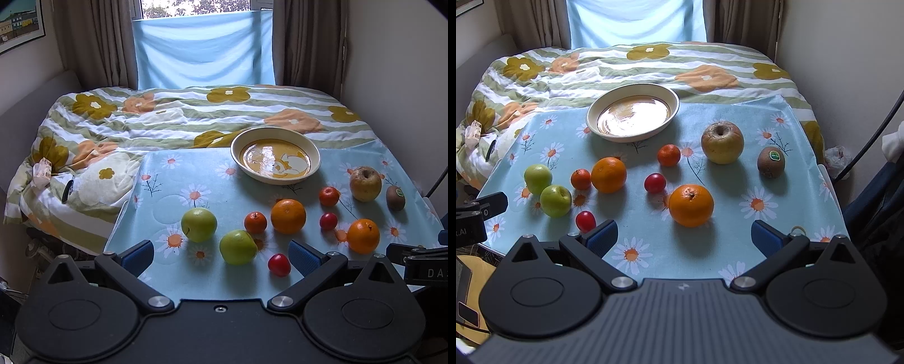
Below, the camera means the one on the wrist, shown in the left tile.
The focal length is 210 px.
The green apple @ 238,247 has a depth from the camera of 0.28 m.
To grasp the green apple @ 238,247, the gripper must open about 0.05 m.
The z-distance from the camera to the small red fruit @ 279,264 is 0.28 m.
